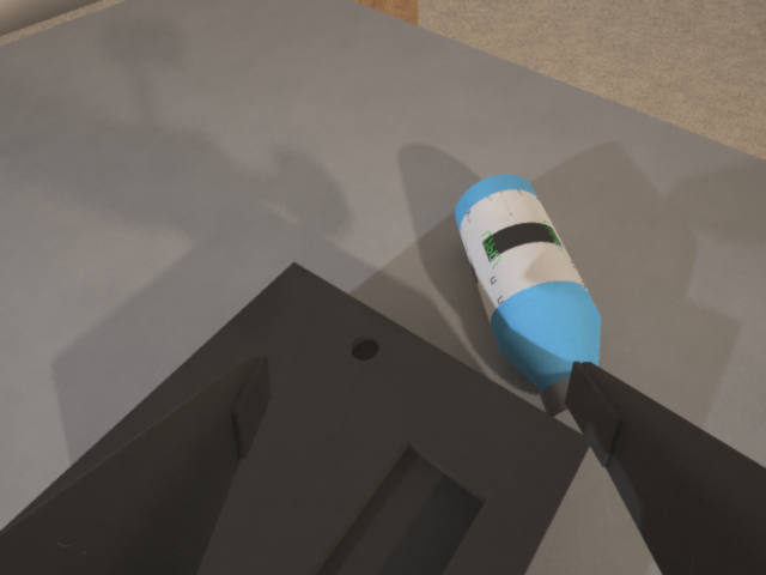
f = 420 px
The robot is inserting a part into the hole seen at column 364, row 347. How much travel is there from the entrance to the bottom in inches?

0.2

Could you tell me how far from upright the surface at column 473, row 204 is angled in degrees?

45

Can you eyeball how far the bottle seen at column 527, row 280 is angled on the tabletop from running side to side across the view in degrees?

83

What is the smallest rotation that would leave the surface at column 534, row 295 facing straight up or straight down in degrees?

18

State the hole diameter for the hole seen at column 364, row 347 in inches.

0.5

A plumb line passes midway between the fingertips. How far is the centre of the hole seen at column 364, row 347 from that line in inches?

1.8

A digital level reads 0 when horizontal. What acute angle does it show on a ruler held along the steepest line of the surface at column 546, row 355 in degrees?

43

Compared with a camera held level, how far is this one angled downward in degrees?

52

